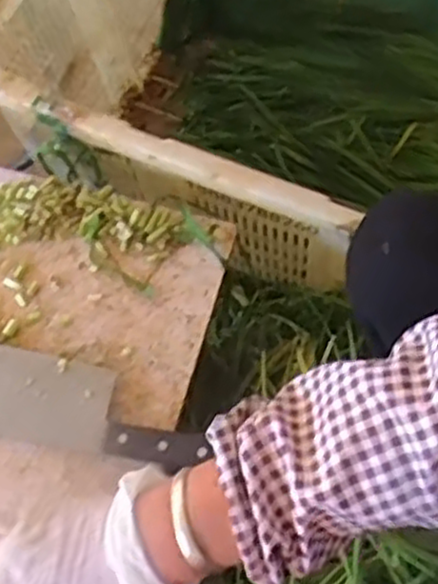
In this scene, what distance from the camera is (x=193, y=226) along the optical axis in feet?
2.228

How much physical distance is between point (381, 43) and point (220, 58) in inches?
8.90

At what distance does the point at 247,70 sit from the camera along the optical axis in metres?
1.003

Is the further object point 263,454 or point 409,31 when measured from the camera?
point 409,31

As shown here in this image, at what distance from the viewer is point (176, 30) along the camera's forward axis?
3.672 feet

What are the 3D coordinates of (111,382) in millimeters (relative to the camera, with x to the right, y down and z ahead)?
(-87, 74, 636)

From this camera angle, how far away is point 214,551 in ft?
1.398

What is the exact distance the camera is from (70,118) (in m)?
0.675

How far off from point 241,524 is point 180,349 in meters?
0.263

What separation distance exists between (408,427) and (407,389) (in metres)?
0.019

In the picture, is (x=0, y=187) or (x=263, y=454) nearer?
(x=263, y=454)

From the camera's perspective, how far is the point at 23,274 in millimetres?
671

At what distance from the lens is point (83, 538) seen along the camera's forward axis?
45.7 cm

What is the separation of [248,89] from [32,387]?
0.524 metres

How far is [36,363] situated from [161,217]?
0.165 meters

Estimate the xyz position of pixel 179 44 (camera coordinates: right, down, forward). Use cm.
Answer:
(-5.9, -37.7, 113.4)

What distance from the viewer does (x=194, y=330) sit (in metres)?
0.656

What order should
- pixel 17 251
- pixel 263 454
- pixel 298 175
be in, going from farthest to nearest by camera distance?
pixel 298 175
pixel 17 251
pixel 263 454

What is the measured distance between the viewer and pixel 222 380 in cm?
79.3

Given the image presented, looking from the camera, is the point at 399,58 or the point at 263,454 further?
the point at 399,58

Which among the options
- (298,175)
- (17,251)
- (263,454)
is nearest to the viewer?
(263,454)

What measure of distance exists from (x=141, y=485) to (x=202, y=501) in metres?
0.054

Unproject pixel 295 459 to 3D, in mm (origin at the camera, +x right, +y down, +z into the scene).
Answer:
(41, 87, 395)
